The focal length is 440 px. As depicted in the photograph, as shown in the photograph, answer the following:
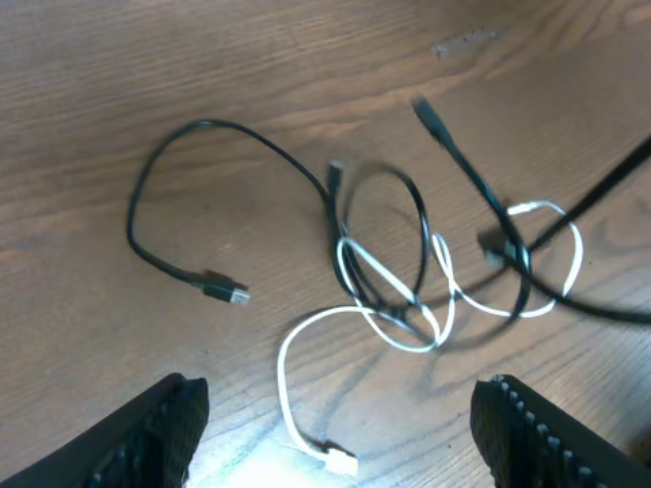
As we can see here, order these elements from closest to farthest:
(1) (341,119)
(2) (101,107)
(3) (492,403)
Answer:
(3) (492,403) < (2) (101,107) < (1) (341,119)

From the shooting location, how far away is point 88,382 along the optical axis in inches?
11.91

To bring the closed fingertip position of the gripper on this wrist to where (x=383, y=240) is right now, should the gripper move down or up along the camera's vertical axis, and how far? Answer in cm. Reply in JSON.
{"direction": "up", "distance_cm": 3.7}

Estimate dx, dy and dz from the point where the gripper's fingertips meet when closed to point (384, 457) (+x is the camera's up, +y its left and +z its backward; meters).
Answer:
(-0.130, -0.043, -0.240)

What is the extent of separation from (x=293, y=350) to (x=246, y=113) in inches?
7.76

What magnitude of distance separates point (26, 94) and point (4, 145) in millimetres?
43

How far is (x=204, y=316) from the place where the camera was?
1.076 feet

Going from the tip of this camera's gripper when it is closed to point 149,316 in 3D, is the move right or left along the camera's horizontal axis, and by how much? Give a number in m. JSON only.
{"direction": "left", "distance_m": 0.128}

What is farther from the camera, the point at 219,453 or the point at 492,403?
the point at 219,453

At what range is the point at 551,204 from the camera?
42.1 centimetres

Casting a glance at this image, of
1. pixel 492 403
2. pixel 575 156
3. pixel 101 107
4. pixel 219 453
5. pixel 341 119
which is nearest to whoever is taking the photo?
pixel 492 403

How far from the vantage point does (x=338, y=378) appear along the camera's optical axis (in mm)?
340

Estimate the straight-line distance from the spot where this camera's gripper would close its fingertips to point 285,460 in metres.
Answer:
0.26

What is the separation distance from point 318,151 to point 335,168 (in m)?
0.02

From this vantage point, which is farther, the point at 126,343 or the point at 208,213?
the point at 208,213

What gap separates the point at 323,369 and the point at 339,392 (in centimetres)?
2.2

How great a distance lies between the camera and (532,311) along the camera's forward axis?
39.1 centimetres

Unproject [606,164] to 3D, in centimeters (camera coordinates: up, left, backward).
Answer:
(8.3, -29.5, -44.8)

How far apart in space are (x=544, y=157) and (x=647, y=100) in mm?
174

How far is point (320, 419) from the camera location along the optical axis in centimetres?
33.1

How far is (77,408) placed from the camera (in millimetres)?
298

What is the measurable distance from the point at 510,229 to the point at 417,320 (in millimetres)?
130

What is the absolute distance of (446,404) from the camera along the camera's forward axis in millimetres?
355

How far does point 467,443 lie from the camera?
1.153 ft

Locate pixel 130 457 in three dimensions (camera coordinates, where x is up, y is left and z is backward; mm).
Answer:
(-34, 31, -70)

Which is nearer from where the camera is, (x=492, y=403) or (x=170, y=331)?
(x=492, y=403)

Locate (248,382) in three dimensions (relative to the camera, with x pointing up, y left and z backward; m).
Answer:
(-0.102, 0.056, -0.325)
